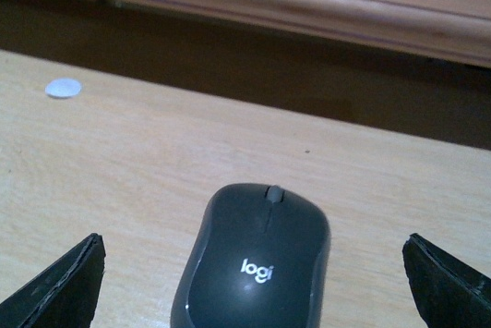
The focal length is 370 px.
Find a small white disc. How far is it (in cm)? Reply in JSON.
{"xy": [65, 89], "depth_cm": 26.4}
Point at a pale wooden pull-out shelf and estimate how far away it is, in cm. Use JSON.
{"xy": [37, 180], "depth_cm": 20.4}
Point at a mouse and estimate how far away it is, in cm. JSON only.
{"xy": [253, 283], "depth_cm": 13.2}
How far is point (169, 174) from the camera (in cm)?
21.4
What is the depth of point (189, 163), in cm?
22.1
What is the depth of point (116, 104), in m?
0.26
